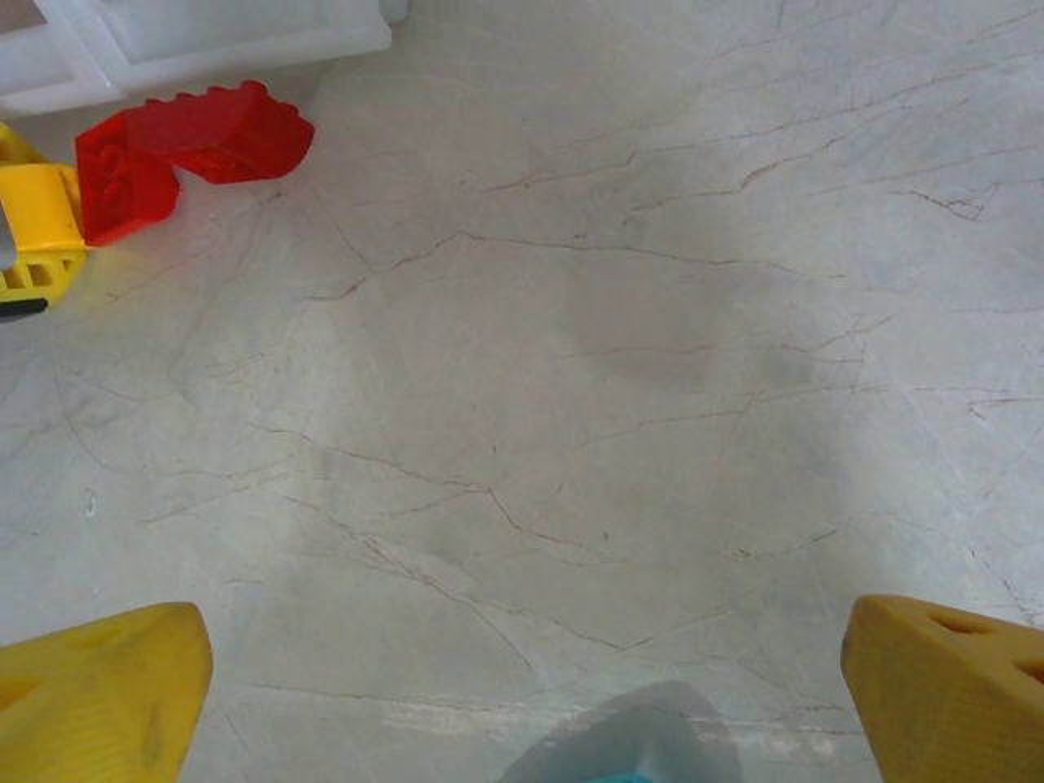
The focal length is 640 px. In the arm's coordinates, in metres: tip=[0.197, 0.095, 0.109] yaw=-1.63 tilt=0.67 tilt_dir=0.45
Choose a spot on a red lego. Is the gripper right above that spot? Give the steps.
Red lego: pixel (237, 134)
Going straight down, the gripper lands at: (647, 551)
Offset right in the image ~ -0.130 m
Offset up in the image ~ 0.140 m
Image right, in the arm's axes = (cos(yaw), sin(yaw)) = (cos(-1.63), sin(-1.63)) = (-0.059, -0.998)
Image up, in the arm's axes = (-sin(yaw), cos(yaw)) = (0.998, -0.059)
Move = offset right * image right + offset up * image up = -0.130 * (-0.059, -0.998) + 0.140 * (0.998, -0.059) = (0.147, 0.121) m
New position = tip + move = (0.197, 0.095) + (0.147, 0.121) = (0.344, 0.216) m
Distance to move = sqrt(0.147**2 + 0.121**2) = 0.190 m
Lined up (within 0.02 m)? 0.190 >= 0.02, so no
